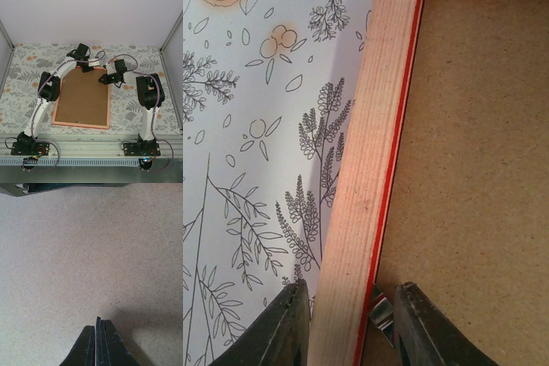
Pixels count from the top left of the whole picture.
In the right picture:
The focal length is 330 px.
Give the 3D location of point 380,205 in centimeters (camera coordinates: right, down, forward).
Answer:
(0.4, 0.7, 9.7)

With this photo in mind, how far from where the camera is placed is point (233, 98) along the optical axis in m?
0.140

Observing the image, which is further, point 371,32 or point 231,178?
point 231,178

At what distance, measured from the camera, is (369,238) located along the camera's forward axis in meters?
0.095

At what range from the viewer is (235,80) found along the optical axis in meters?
0.141

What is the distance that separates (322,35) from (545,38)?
81 millimetres

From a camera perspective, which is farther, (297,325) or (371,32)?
(371,32)

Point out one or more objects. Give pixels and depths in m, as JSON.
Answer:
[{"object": "board", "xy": [538, 191], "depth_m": 0.096}]

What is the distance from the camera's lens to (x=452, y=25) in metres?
0.110

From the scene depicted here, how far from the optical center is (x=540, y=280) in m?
0.092

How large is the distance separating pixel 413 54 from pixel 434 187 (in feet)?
0.147

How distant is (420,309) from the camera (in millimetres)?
74

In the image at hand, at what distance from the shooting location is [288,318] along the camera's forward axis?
0.237 ft

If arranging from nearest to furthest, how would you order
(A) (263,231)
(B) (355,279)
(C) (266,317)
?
(C) (266,317) < (B) (355,279) < (A) (263,231)

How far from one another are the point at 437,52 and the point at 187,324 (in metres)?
0.139

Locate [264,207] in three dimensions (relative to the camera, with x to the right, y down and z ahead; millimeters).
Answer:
(-40, 9, 127)

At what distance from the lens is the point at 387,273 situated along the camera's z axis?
0.335ft

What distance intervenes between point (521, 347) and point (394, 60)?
90mm
